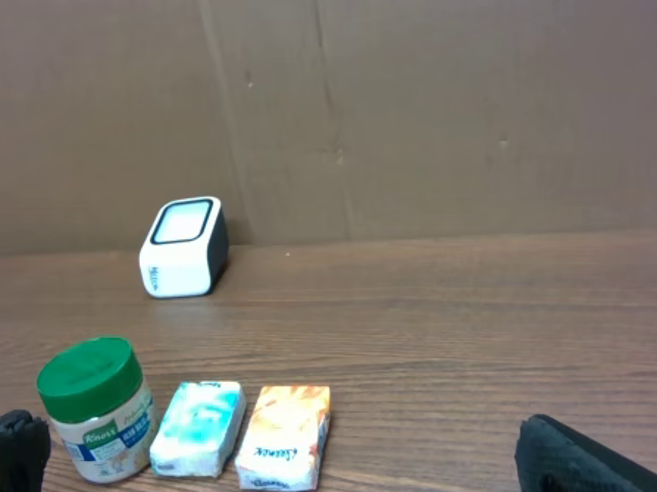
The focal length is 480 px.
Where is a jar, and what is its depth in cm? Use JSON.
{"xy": [94, 391], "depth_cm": 30.6}
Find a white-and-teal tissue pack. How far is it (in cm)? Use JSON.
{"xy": [193, 447], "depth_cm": 32.3}
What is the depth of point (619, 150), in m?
0.51
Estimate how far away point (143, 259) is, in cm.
58.0
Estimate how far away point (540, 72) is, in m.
0.50
